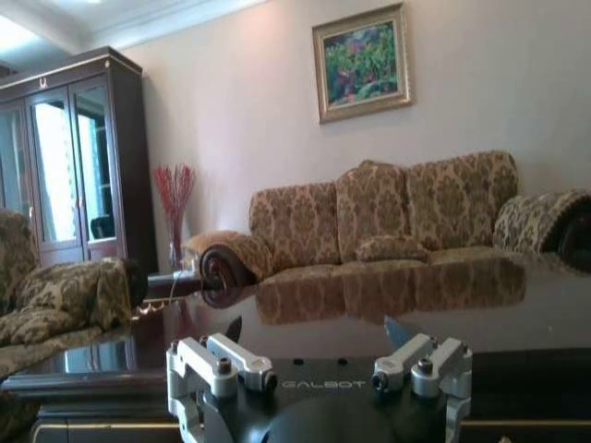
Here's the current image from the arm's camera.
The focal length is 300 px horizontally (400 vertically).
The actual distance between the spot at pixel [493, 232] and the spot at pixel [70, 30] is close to 4.2 metres.
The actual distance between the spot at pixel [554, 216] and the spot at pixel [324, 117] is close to 1.7 metres.
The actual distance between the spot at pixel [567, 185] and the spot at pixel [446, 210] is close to 1.0 metres.
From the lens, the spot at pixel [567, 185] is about 2.3 metres away.
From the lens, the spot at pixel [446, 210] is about 2.2 metres away.
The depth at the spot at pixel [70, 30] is 3.1 metres.
